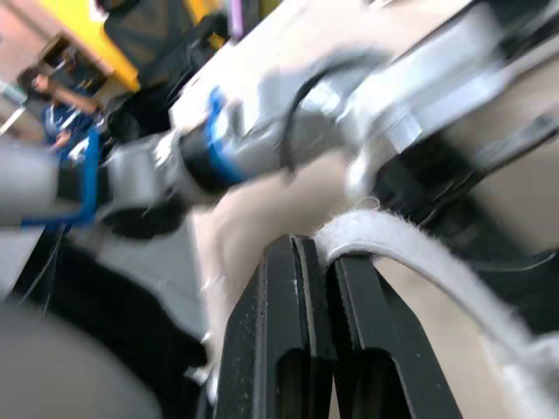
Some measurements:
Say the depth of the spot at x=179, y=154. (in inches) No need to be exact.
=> Looks like 11 in.
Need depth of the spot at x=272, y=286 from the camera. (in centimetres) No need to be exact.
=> 7 cm from the camera.
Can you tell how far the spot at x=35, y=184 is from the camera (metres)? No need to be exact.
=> I'd estimate 0.24 m.
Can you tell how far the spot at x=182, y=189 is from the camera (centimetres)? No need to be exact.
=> Estimated at 28 cm.
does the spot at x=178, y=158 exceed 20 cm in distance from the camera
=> yes
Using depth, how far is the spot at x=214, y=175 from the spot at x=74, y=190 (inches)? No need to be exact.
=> The distance is about 4 in.
